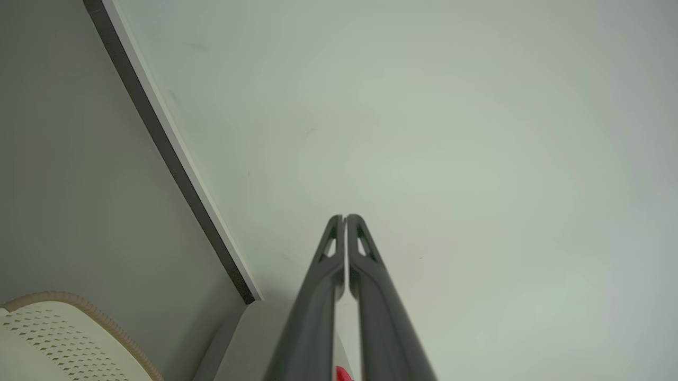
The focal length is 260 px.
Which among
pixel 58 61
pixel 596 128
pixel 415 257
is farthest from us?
pixel 415 257

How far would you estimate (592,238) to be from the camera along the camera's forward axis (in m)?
0.654

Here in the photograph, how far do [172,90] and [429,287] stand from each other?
85.5 centimetres

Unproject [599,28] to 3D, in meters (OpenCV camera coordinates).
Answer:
(0.473, -0.315, 0.429)

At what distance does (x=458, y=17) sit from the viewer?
442 mm

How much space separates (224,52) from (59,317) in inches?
19.29

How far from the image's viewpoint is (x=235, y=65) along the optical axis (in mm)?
506

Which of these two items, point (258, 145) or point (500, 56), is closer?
point (500, 56)

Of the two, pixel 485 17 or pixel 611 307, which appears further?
pixel 611 307

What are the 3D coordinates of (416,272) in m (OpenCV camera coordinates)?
(0.232, 0.211, 0.770)

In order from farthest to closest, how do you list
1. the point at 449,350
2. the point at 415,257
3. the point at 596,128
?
the point at 449,350, the point at 415,257, the point at 596,128

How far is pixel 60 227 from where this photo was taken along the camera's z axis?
0.399 metres

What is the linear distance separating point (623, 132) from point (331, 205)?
0.664 meters

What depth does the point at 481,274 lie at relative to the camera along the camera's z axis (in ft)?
2.475

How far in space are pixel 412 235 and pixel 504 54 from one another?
17.69 inches

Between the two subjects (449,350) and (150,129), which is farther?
(449,350)

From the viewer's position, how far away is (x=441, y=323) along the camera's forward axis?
88.5 centimetres

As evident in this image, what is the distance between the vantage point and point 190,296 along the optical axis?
665 millimetres

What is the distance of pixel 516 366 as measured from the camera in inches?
38.91

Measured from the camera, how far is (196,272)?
27.28 inches

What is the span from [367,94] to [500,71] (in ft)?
0.844

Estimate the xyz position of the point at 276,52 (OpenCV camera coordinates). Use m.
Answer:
(-0.119, -0.289, 0.489)

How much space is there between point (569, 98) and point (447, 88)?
248 millimetres
